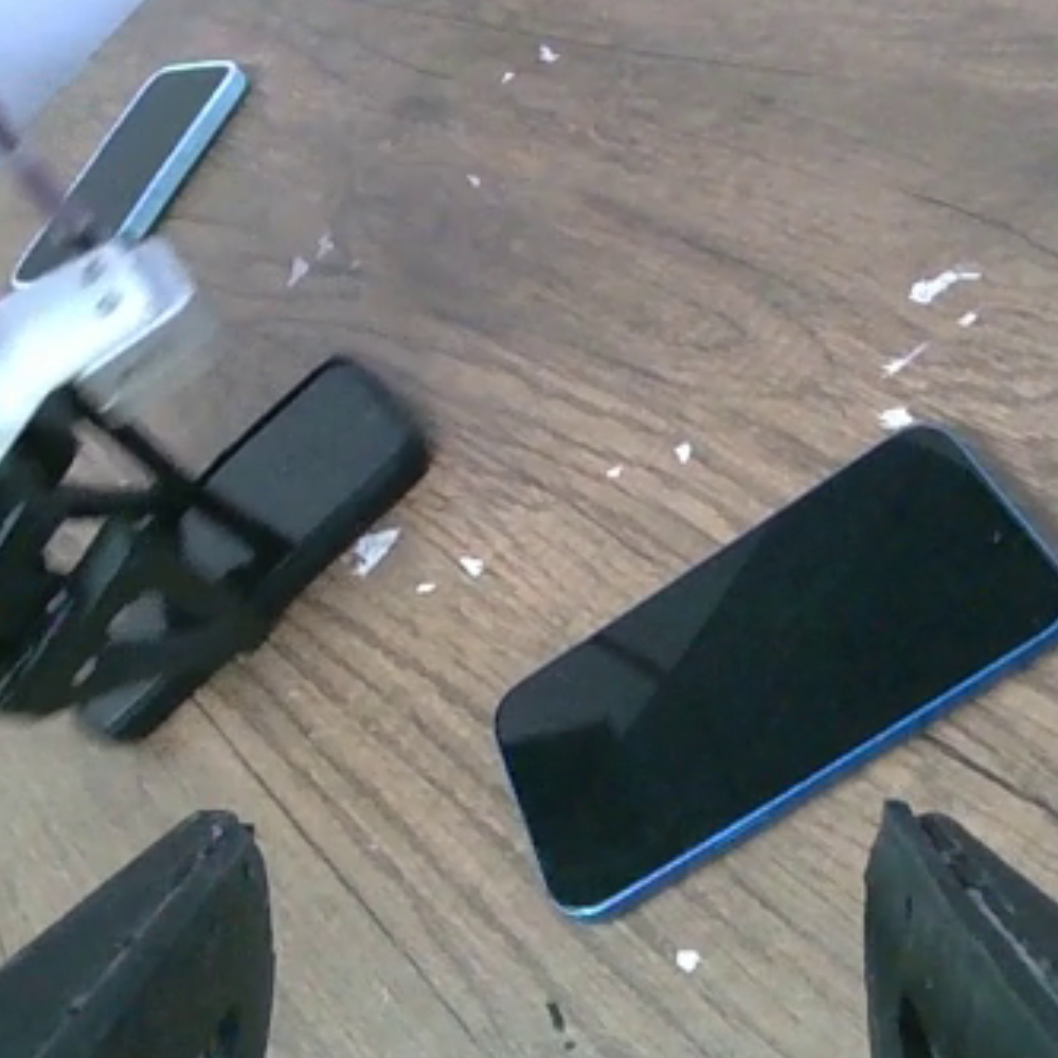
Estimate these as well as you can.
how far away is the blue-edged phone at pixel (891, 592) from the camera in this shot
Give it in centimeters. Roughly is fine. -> About 30 centimeters
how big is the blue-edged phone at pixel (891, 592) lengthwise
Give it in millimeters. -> About 146 millimeters
